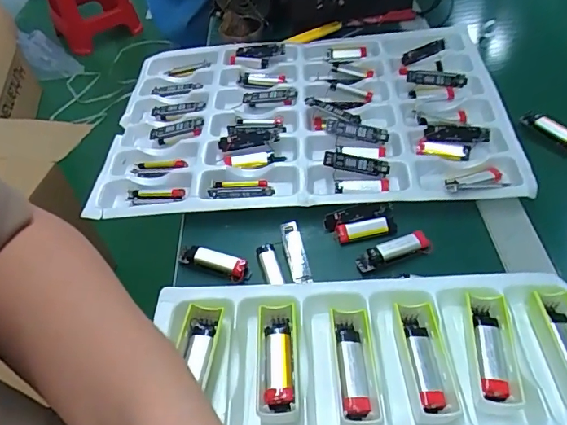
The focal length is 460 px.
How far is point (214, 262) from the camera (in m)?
0.418
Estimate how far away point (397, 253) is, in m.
0.412
